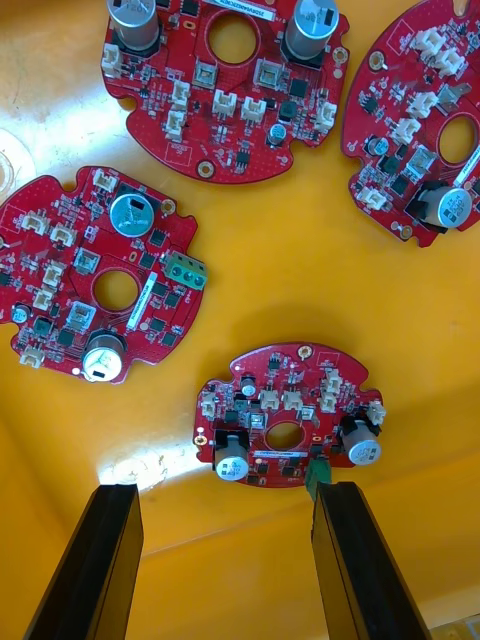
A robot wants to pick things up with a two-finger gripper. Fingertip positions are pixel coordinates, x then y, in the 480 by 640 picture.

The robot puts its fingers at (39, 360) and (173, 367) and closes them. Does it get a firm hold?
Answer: Yes

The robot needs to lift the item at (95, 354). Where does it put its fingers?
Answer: [[63, 337], [148, 367]]

